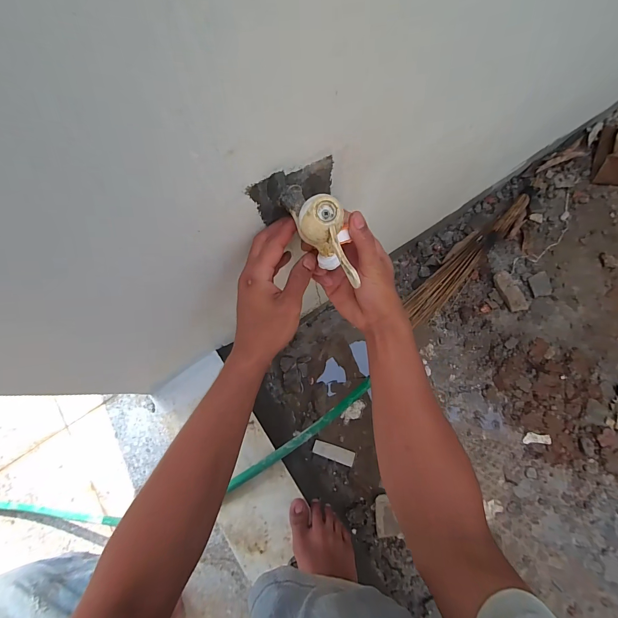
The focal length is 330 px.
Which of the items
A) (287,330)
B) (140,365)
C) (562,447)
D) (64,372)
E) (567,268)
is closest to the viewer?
(287,330)

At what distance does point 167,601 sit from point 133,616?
32 millimetres

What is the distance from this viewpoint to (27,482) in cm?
87.8

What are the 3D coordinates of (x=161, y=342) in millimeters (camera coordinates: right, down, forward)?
(-260, 59, 583)

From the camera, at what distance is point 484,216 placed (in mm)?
862

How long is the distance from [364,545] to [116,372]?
0.650 m

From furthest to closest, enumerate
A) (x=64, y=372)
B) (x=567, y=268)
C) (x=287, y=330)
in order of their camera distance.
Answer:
1. (x=567, y=268)
2. (x=64, y=372)
3. (x=287, y=330)

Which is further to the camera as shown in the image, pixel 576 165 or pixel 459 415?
pixel 576 165

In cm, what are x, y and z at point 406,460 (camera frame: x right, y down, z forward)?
(11.0, 17.1, 36.3)

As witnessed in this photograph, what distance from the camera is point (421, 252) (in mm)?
875

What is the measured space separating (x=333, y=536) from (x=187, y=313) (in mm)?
464

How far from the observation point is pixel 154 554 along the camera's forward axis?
287mm

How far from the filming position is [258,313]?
13.61 inches

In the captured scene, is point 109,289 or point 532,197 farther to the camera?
point 532,197

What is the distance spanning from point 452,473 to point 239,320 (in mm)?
282

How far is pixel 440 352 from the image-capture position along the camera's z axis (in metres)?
0.813

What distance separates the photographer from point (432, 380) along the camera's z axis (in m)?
0.803

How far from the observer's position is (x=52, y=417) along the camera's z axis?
928 millimetres

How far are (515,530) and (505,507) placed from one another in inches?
1.96

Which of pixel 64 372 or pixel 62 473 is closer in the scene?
pixel 64 372

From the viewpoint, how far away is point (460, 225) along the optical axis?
86.8 cm

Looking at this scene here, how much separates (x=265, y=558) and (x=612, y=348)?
0.911 m

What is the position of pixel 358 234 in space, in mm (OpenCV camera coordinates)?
(54, -80, 353)
